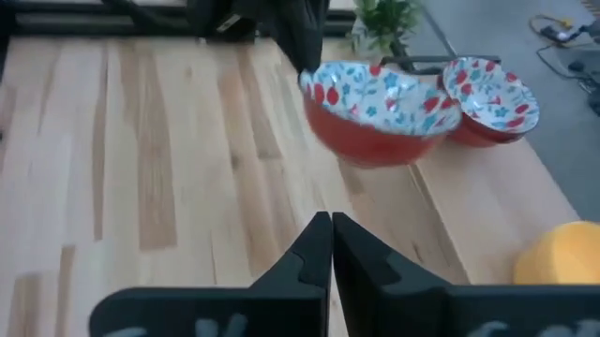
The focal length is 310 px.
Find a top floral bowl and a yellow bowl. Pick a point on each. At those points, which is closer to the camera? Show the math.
Top floral bowl: pixel (499, 103), depth ≈ 37.8 cm
Yellow bowl: pixel (559, 262), depth ≈ 26.9 cm
Compare the depths: 26.9 < 37.8
Closer to the camera: yellow bowl
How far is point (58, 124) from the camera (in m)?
0.449
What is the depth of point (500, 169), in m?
0.390
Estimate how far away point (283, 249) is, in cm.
43.2
